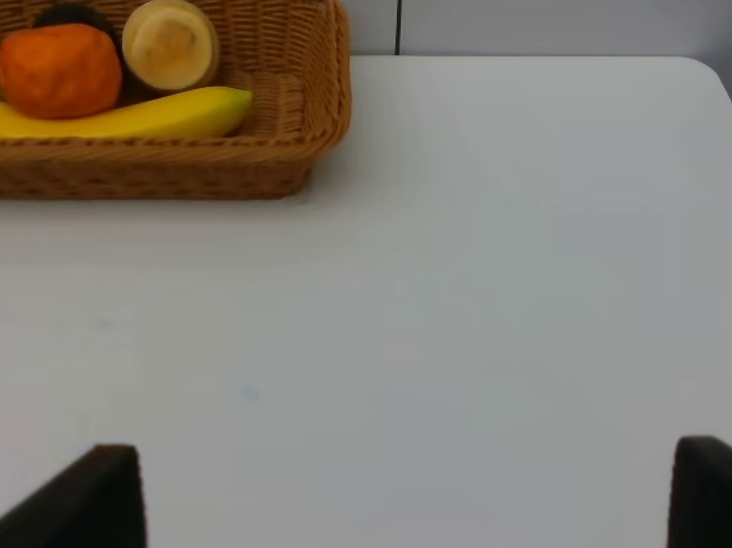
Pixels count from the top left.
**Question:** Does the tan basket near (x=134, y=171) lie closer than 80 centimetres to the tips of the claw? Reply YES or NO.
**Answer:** YES

